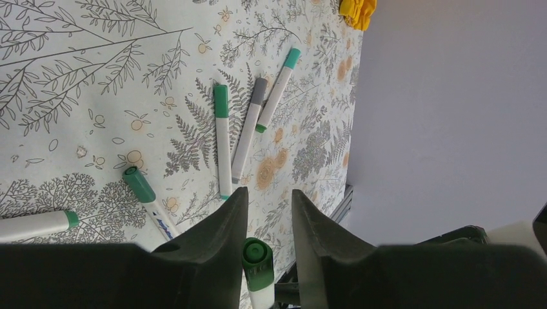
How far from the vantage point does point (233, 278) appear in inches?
3.48

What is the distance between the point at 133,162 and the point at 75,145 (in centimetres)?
4.2

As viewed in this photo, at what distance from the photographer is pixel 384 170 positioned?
743mm

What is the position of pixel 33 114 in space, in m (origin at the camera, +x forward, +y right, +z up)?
(0.152, -0.134, 0.024)

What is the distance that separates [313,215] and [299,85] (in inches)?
13.00

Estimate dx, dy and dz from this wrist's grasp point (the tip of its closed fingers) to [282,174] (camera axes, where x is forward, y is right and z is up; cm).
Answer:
(27.3, 1.4, -0.7)

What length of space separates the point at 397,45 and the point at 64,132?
0.647 metres

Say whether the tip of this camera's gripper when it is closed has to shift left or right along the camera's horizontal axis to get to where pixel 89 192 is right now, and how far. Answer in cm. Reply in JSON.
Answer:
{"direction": "left", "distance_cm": 12.4}

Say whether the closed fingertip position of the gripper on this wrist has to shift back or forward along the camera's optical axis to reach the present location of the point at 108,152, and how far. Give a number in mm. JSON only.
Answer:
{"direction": "forward", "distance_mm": 43}

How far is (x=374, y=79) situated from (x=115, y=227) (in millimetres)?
633

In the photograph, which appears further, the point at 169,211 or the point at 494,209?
the point at 494,209

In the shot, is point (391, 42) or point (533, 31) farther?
point (391, 42)

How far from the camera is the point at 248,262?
0.352 ft

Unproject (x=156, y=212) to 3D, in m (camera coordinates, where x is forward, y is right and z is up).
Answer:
(0.227, -0.097, -0.045)

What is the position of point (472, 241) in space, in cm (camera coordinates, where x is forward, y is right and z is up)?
(14.5, 10.4, -4.4)

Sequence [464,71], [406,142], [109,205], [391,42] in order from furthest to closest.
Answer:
1. [406,142]
2. [391,42]
3. [464,71]
4. [109,205]

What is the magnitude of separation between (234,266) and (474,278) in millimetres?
70

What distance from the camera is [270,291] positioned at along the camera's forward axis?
0.131m

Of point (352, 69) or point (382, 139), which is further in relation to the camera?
point (382, 139)

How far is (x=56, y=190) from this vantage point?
17.0 centimetres

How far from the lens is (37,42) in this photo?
0.147 metres

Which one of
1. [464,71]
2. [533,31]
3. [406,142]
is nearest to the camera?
[533,31]

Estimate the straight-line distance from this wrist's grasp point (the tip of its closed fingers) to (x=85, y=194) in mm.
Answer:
131

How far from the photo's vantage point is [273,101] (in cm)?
34.2

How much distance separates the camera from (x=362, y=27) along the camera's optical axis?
49.3 centimetres

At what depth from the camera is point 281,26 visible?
0.334m

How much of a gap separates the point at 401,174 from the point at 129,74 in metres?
0.690
